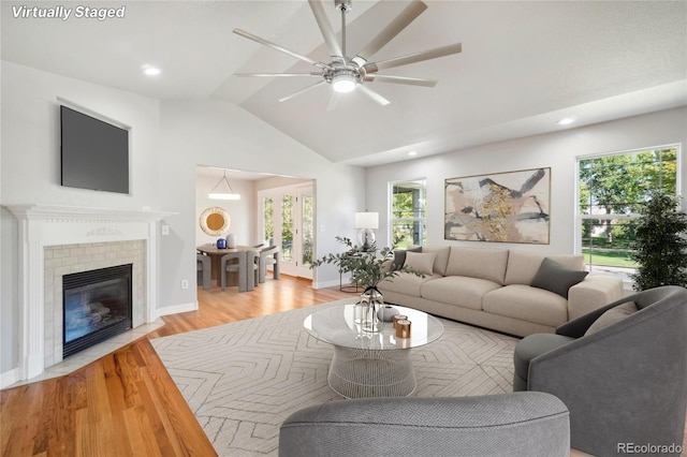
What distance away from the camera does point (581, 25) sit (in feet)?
8.08

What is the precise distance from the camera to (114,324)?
3439mm

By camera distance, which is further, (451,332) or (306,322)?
(451,332)

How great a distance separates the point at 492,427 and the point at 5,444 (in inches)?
103

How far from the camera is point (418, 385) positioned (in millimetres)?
2457

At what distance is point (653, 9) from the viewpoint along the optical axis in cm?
223

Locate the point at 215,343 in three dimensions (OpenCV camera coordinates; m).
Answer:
(-1.31, 1.18, 3.26)

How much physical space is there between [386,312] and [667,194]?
320 centimetres

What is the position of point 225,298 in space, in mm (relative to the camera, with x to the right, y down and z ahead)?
(-1916, 1146, 5188)

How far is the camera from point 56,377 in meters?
2.56

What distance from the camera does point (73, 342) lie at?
9.68ft

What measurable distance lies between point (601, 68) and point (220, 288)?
6124 mm

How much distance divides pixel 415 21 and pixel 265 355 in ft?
10.8

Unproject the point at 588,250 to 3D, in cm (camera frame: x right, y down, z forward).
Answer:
(305, 27, 396)

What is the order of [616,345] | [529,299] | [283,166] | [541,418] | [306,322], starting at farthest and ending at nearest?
1. [283,166]
2. [529,299]
3. [306,322]
4. [616,345]
5. [541,418]

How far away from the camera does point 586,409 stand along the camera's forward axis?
1524 mm

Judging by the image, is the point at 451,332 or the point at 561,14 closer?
the point at 561,14

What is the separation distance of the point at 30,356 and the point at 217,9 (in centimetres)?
309

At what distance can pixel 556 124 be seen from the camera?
12.6 feet

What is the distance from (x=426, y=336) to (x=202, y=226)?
7.09 metres

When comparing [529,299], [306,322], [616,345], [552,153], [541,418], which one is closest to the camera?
[541,418]

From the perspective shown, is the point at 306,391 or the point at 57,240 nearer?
the point at 306,391

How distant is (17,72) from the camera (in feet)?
8.45
